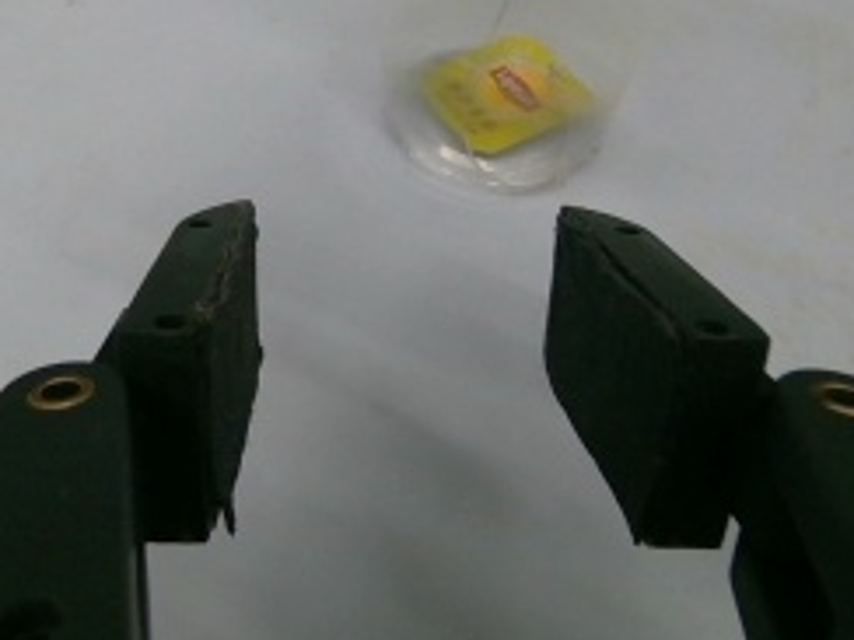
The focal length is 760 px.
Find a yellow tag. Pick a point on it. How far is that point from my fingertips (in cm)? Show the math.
Where the fingertips would meet: at (402, 285), depth ≈ 11.2 cm
Yellow tag: at (505, 92), depth ≈ 17.1 cm
Ahead = object depth - fingertip depth = 17.1 - 11.2 = 5.9 cm
Right of the fingertips ≈ 2.8 cm
Down from the fingertips ≈ -4.0 cm
Distance = √(ahead² + right² + down²) = √(5.9² + 2.8² + (-4.0)²) = 7.7 cm
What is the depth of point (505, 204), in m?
0.156
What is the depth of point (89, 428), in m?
0.061
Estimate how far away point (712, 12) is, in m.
0.195
